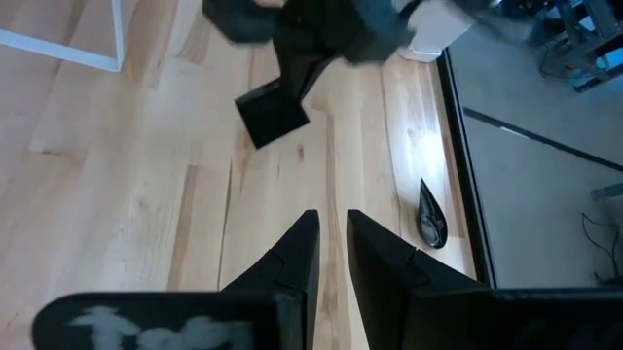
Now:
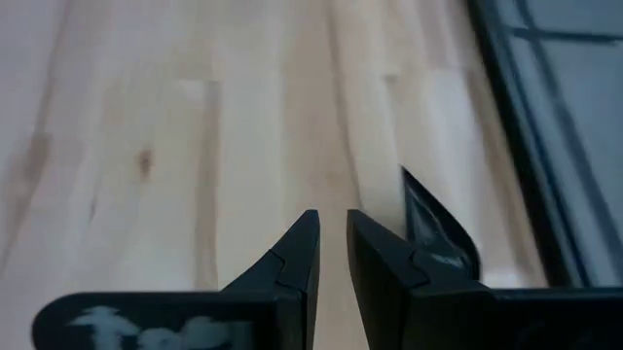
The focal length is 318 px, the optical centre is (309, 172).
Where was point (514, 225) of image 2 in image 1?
[459, 215]
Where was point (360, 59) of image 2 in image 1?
[396, 118]
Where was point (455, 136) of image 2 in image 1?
[437, 168]
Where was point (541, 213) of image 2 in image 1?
[471, 211]
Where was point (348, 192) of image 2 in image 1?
[391, 186]
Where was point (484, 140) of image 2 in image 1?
[449, 172]
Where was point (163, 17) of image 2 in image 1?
hidden
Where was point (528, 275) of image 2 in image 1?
[464, 239]
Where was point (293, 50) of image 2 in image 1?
[366, 106]
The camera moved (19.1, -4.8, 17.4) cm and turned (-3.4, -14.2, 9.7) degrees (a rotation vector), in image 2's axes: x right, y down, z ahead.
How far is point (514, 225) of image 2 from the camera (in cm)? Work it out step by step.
In image 1: (459, 215)
Lens distortion: small
Without the rotation = (459, 215) rotated by (3.4, 14.2, -9.7) degrees = (574, 164)
Parallax in y = 164 − 225 = -61 px
Pixels from centre = 164 − 172 = -8 px
Depth = (focal length × move down − pixels from centre × move ahead) / parallax = (318 × (-4.8) − (-8) × 17.4) / (-61) = (-1526.4 − (-139.2)) / (-61) = -1387.2 / (-61) = 22.7 cm
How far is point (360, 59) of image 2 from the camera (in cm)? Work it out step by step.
In image 1: (396, 118)
Lens distortion: small
Without the rotation = (396, 118) rotated by (3.4, 14.2, -9.7) degrees = (477, 69)
Parallax in x = 477 − 360 = 117 px
Pixels from centre = 477 − 309 = 168 px
Depth = (focal length × move right − pixels from centre × move ahead) / parallax = (318 × 19.1 − 168 × 17.4) / 117 = (6073.8 − 2923.2) / 117 = 3150.6 / 117 = 26.9 cm
